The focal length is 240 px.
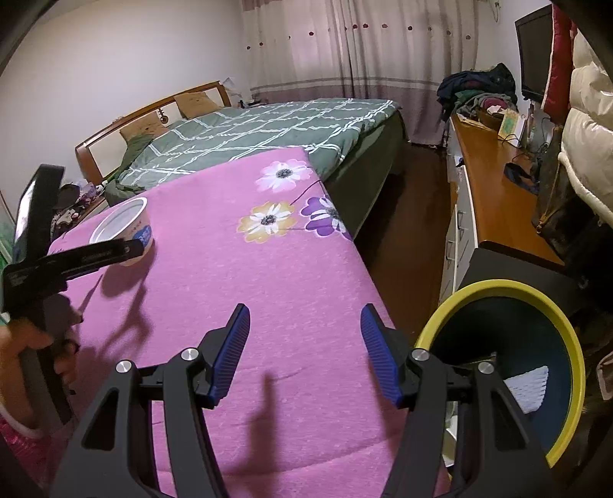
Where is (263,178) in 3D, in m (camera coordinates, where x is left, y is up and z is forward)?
(0.054, 0.096, 0.303)

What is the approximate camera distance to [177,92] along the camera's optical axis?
191.4 cm

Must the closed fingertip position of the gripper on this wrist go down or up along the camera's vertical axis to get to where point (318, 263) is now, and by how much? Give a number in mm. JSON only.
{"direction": "up", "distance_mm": 26}

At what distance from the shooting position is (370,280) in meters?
0.177

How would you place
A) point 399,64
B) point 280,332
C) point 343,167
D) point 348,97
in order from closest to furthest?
point 280,332 → point 343,167 → point 399,64 → point 348,97

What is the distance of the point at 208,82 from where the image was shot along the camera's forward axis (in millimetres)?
2186

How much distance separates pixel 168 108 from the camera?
1847mm

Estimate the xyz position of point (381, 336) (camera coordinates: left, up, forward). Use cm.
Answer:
(-3.2, -3.6, 8.9)

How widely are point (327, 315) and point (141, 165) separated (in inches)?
74.74

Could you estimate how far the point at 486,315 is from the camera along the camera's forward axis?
0.206 meters

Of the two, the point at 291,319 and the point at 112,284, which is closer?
the point at 291,319

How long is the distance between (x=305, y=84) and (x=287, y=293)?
3142 mm

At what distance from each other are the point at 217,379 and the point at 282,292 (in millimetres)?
110

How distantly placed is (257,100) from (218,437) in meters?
3.595

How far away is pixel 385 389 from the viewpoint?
0.236ft

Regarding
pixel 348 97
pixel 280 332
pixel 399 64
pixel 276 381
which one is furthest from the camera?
pixel 348 97

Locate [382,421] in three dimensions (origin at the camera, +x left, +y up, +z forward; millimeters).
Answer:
(-43, -94, 99)

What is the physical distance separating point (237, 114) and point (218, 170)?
2197mm

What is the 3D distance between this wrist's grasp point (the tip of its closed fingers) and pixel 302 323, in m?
0.030

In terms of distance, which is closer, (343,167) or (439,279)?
(343,167)

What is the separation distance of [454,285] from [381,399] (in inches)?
23.81

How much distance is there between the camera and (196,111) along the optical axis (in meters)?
2.008

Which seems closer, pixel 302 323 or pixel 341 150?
pixel 302 323

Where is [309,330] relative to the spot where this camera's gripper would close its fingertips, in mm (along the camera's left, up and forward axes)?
(-2, -17, 21)

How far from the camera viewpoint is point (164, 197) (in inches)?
12.56

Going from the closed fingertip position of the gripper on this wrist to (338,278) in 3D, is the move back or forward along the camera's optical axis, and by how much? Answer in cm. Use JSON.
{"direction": "forward", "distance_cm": 4.9}

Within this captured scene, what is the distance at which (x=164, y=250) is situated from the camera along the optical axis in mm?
240
